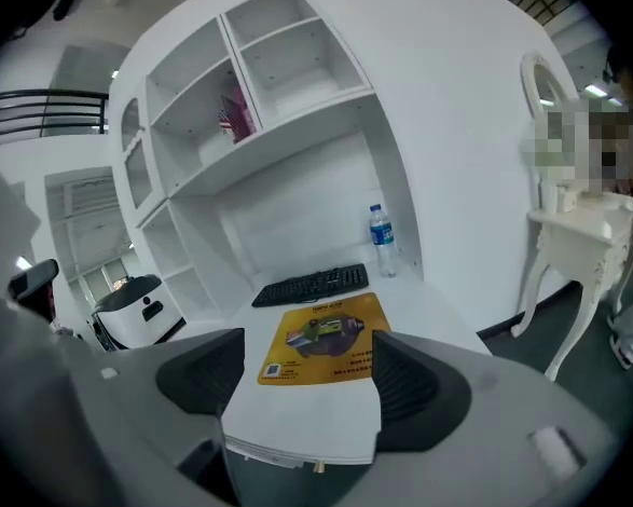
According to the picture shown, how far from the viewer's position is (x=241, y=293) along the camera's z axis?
2.210 ft

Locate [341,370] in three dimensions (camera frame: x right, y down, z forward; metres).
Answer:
(0.047, 0.214, 0.259)

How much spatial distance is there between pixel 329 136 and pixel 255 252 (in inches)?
23.94

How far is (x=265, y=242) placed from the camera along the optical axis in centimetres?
74.5

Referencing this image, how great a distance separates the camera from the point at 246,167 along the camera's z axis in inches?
20.28

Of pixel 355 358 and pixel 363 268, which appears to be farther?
pixel 363 268

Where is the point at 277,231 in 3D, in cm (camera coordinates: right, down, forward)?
(-17.5, -10.0, 71.5)

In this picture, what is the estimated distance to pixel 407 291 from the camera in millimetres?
407

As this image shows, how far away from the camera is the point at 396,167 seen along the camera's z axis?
370 mm

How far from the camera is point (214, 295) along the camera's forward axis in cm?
53.3

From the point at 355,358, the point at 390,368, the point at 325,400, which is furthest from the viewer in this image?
the point at 355,358

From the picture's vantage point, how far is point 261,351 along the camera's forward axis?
36.4 centimetres

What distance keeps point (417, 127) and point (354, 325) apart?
2.202ft

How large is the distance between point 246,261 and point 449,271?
958mm

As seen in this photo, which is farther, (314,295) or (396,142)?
(314,295)

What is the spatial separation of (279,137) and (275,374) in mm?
584

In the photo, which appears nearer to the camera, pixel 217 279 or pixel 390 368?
pixel 390 368

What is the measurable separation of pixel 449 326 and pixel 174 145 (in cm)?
103.5

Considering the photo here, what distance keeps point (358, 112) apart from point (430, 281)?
20.18 inches

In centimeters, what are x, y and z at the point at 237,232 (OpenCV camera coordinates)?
(-39.0, -10.5, 75.3)

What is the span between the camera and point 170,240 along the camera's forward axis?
2.032ft

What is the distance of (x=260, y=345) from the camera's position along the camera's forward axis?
0.384m

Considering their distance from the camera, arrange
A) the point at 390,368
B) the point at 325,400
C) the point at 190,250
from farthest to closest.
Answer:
the point at 190,250 > the point at 325,400 > the point at 390,368
